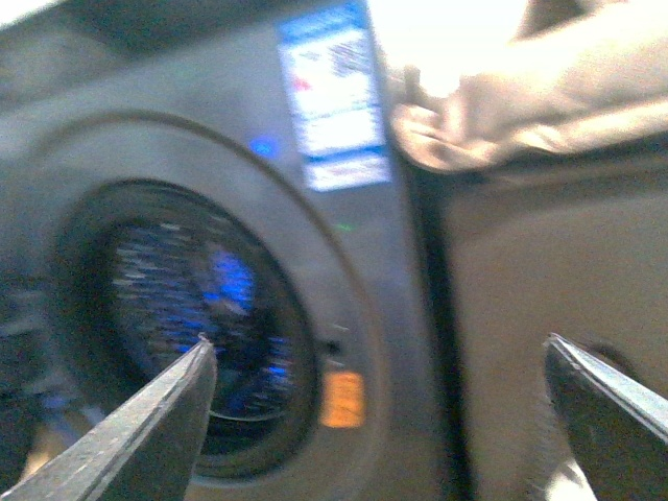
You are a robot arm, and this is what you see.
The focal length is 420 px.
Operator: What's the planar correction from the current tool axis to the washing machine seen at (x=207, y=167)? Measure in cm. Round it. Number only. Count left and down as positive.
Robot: 12, 5
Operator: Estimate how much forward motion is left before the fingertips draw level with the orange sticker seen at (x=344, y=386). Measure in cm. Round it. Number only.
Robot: 21
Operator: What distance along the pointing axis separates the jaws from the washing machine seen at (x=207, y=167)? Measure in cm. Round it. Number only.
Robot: 29
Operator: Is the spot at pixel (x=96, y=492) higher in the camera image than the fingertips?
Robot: no
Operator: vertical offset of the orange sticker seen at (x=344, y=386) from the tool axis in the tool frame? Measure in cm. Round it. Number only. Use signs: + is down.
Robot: 24
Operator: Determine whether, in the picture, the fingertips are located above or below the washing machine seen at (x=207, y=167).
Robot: below
